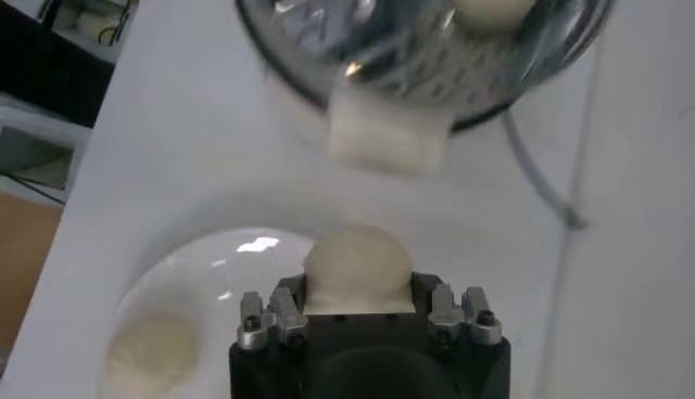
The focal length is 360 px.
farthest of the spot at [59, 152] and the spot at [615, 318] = the spot at [59, 152]
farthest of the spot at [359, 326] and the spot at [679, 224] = the spot at [679, 224]
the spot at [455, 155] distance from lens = 46.1 centimetres
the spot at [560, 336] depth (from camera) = 45.5 centimetres
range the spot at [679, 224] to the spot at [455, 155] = 33.5 centimetres
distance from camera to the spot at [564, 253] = 46.8 centimetres
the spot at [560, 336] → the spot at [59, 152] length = 127.2 centimetres
